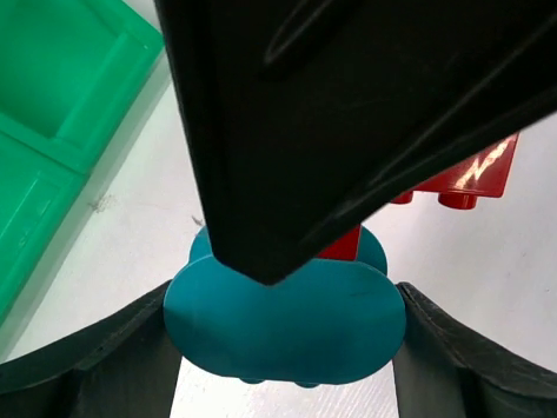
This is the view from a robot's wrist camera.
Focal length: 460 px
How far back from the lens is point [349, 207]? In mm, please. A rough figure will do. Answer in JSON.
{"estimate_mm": 64}
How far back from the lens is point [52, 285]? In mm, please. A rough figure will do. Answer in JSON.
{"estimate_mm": 363}
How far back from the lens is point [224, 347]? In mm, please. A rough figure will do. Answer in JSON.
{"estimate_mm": 119}
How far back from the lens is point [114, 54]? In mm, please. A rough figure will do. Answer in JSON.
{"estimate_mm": 338}
